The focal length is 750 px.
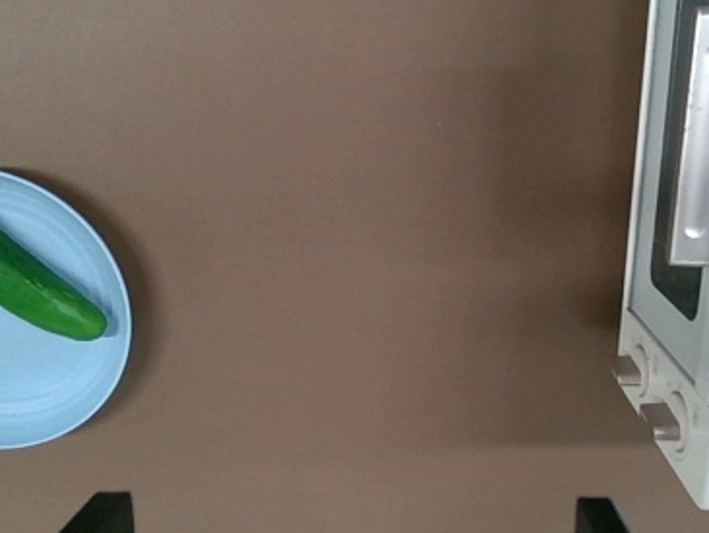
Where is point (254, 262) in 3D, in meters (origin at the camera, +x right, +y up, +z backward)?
(-0.077, 0.003, -0.593)

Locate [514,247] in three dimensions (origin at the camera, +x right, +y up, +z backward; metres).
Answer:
(0.127, 0.015, -0.583)

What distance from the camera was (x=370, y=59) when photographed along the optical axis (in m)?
0.545

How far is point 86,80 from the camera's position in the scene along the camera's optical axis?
0.555 meters

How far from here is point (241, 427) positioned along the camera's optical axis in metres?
0.636

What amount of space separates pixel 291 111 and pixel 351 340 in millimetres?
188

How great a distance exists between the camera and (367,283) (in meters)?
0.596

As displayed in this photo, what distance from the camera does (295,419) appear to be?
0.632 m

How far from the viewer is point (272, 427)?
2.084ft

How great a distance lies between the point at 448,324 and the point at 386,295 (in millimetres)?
56

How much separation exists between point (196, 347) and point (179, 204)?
11.8 centimetres

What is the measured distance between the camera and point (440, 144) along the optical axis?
562 mm

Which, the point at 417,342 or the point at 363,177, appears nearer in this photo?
the point at 363,177

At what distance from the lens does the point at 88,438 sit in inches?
25.26

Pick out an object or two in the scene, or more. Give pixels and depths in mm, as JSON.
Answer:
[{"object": "oven door", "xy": [696, 154], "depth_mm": 369}]

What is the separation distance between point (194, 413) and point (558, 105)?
0.384m

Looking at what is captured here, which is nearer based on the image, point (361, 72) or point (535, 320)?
point (361, 72)

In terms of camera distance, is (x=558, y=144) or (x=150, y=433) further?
(x=150, y=433)
